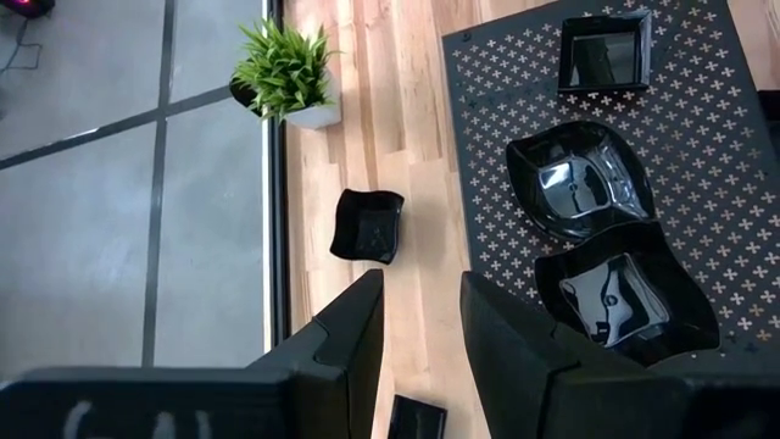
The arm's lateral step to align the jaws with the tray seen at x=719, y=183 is 22.3 cm to the right.
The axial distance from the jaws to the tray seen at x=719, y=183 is 17.7 cm.
